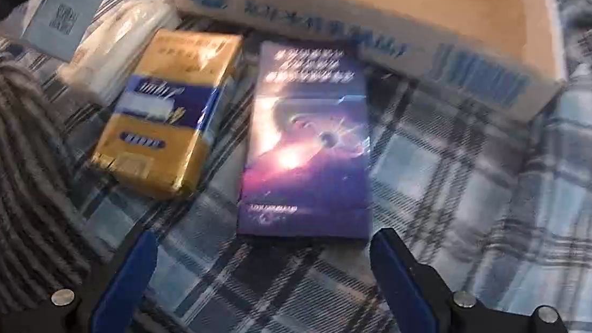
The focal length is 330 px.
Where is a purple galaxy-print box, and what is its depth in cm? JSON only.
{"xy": [304, 185], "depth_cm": 12.8}
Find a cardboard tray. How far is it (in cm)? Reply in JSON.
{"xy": [435, 7], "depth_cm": 18.1}
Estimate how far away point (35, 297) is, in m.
0.10
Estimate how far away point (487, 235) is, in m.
0.11
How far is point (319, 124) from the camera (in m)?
0.14
